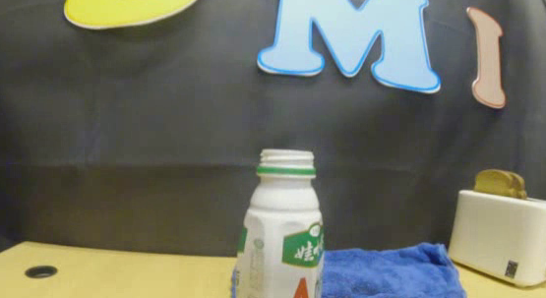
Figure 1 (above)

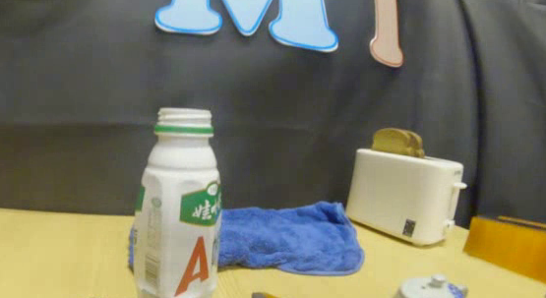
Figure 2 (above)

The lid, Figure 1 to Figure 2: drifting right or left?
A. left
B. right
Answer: A
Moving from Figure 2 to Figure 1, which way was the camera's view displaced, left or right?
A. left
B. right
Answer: A
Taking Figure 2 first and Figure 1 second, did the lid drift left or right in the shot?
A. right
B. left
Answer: A
